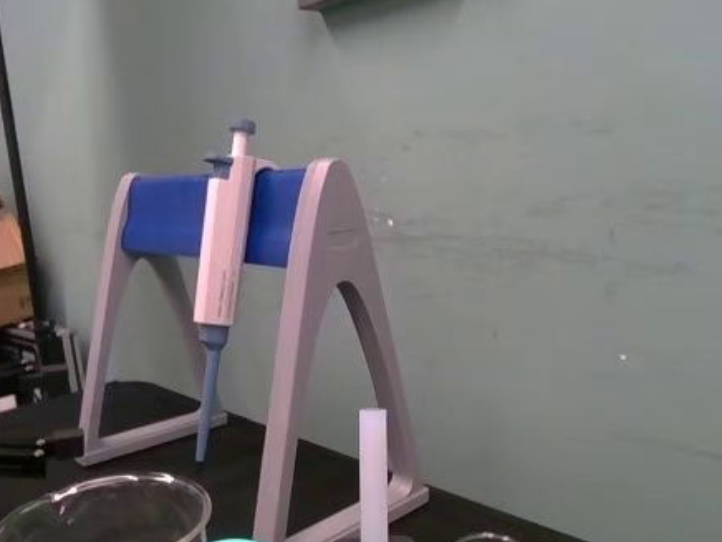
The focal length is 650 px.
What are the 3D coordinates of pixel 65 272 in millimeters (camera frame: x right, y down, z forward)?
(-775, 5, 1676)

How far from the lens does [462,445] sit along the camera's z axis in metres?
0.85

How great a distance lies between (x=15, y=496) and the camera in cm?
54.7

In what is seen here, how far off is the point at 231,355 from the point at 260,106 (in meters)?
0.44

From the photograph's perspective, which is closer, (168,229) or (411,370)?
(168,229)

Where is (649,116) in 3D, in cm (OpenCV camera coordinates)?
(27.4, -14.6, 64.5)

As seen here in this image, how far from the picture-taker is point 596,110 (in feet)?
2.23

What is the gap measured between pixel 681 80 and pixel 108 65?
1117 millimetres

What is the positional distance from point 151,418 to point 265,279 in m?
0.39

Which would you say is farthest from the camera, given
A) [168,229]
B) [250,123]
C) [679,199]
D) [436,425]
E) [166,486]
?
[436,425]

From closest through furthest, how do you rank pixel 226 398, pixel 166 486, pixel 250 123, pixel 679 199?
pixel 166 486
pixel 250 123
pixel 679 199
pixel 226 398

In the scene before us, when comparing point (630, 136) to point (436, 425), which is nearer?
point (630, 136)

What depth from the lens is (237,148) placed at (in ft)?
1.52

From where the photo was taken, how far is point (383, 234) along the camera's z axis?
0.90m

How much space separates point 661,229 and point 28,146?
1.61 metres

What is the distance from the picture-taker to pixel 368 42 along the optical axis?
86.9cm

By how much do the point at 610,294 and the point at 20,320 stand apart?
1613 mm

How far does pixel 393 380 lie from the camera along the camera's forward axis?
479mm

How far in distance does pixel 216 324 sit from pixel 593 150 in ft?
1.45

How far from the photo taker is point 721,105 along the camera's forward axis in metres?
0.60

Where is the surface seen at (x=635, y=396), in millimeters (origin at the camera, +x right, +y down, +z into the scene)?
(287, 133, 686)

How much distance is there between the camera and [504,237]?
30.28 inches

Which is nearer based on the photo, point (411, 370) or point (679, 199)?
point (679, 199)
